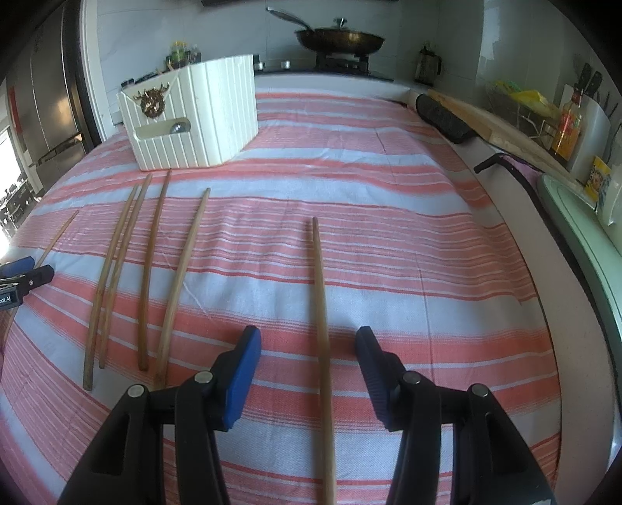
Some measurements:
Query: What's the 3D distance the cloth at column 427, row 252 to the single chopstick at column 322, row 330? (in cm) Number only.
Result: 9.8
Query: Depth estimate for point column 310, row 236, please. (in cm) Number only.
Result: 17.0
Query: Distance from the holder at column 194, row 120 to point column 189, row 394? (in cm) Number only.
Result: 24.9
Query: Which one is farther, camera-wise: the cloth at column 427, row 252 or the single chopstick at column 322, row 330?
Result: cloth
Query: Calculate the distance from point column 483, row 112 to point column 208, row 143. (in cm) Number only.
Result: 50.3
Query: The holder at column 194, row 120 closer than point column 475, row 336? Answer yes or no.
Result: No.
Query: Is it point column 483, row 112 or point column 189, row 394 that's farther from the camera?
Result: point column 483, row 112
